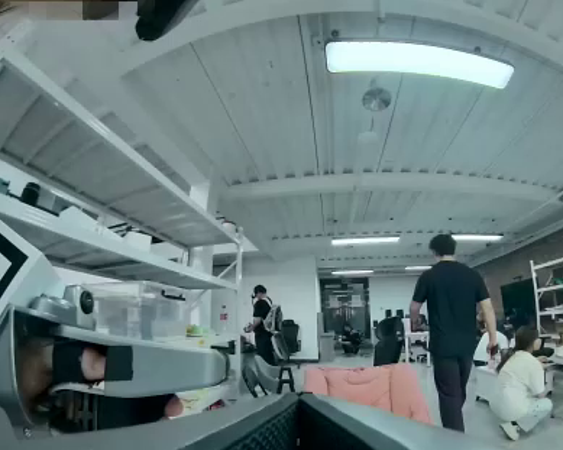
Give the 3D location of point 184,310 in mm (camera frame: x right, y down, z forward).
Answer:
(-564, 460, 1130)

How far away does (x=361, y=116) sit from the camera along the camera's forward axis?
75.42 inches

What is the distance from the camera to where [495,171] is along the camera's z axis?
7.089 ft

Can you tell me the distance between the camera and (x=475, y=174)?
2309 mm

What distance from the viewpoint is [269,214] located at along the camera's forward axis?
3777 mm

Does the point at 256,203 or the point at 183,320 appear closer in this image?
the point at 183,320

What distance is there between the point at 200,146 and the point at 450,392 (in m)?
3.189

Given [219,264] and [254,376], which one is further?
[219,264]

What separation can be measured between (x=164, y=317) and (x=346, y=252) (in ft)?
15.805

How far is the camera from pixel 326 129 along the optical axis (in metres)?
2.108

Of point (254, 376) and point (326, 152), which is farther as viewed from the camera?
point (326, 152)

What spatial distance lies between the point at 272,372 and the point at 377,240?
2.745 m

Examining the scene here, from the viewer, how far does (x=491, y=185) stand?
88.88 inches

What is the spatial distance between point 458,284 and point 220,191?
2.826m

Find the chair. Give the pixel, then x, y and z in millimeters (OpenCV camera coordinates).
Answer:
(369, 392), at (463, 866, 861)

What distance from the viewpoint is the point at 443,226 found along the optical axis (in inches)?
150.11

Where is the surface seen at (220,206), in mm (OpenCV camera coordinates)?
(-842, -275, 3081)

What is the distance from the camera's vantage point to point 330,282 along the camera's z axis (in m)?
5.543
